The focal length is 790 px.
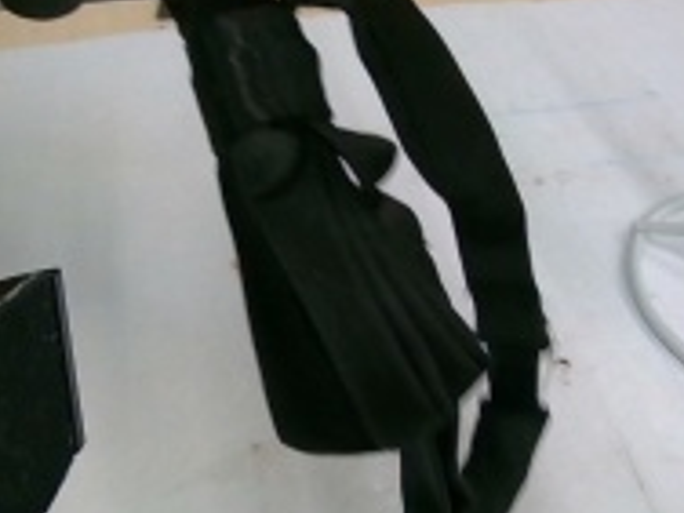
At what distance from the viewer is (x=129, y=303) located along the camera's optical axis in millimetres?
323

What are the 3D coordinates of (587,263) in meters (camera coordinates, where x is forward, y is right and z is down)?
(0.341, 0.107, 0.003)

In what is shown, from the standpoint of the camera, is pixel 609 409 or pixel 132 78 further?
pixel 132 78

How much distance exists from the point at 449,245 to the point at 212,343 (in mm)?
112

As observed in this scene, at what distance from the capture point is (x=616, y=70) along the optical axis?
467 millimetres

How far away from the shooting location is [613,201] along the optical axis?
0.37 metres

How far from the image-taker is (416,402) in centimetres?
10.4

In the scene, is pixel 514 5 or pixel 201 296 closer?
pixel 201 296

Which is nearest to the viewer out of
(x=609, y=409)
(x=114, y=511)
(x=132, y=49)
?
(x=114, y=511)

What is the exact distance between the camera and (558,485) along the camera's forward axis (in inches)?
10.26

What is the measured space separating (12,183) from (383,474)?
0.24 m

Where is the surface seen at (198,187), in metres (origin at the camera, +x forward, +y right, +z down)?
(0.382, -0.069, -0.033)

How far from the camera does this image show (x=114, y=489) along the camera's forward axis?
0.853 ft

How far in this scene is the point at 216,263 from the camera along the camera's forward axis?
0.34 meters

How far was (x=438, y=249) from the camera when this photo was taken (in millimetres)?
347

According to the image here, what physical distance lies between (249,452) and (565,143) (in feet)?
0.78

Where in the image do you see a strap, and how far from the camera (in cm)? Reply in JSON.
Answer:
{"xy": [343, 285], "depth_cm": 10.4}

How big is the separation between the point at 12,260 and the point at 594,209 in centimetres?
26.3
